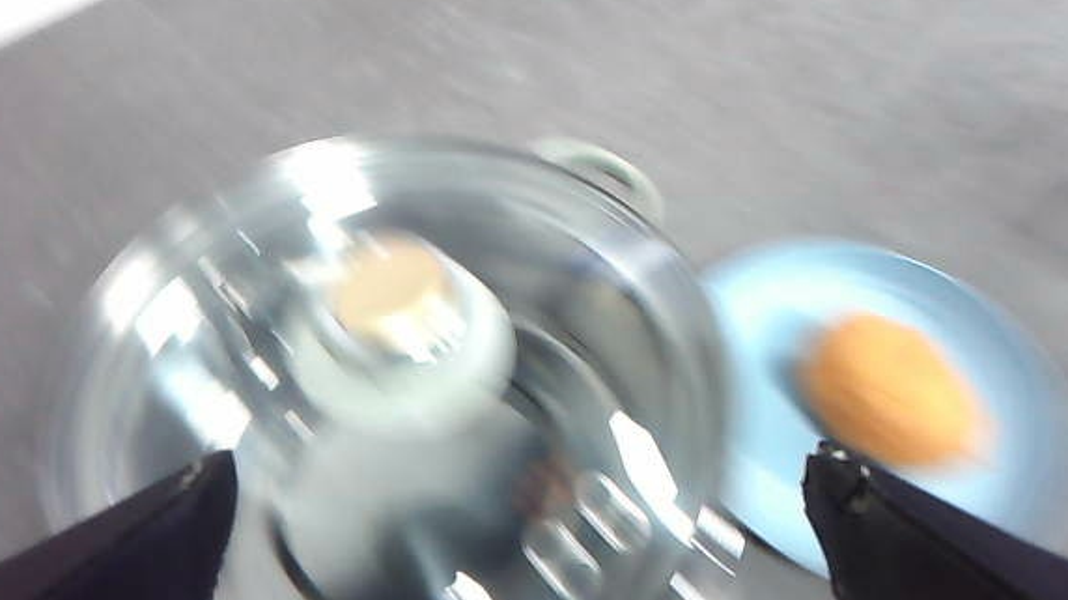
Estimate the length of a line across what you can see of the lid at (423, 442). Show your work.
Physical span ≈ 23.6 cm
Edge pixels: (47, 442), (717, 442)
Apparent span = 717 - 47 = 670 px
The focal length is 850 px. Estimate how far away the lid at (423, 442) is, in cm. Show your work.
Depth = focal length * physical span / apparent span = 850 * 23.6 / 670 = 29.9 cm
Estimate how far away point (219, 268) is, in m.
0.344
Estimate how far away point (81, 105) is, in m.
0.569
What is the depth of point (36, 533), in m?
0.417
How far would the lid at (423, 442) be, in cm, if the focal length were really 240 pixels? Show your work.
Depth = focal length * physical span / apparent span = 240 * 23.6 / 670 = 8.5 cm
